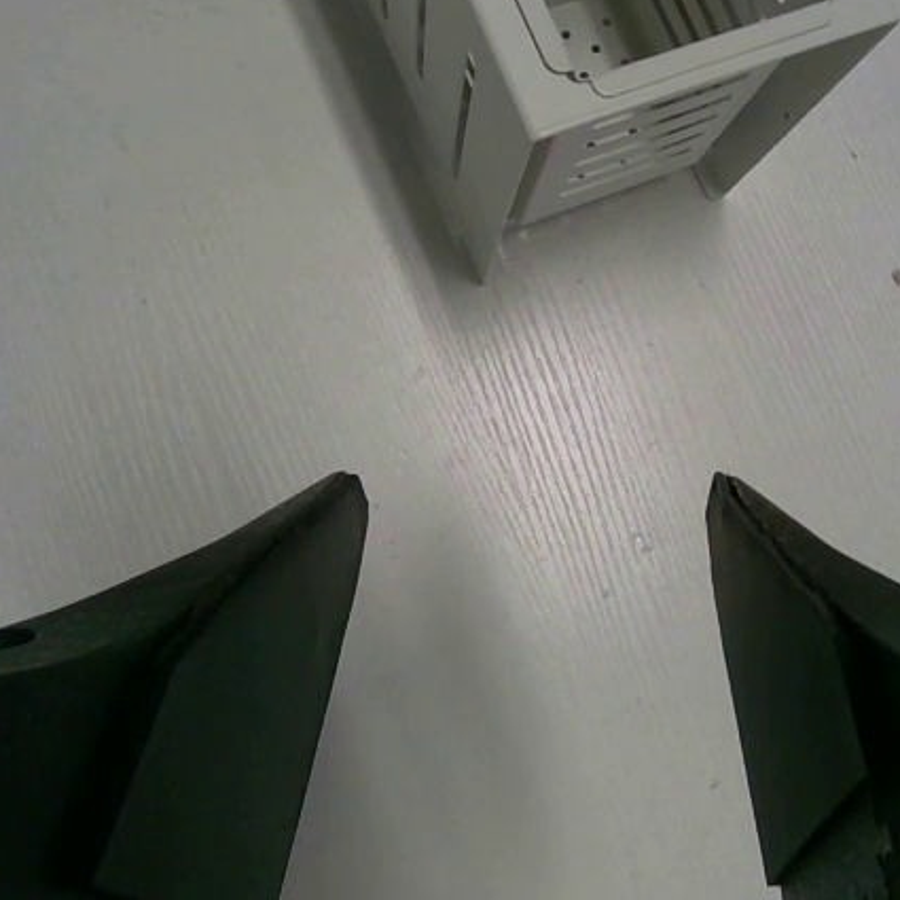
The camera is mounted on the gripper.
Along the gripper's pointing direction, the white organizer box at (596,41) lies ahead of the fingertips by 22.0 cm.
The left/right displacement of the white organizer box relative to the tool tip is 1.4 cm right.
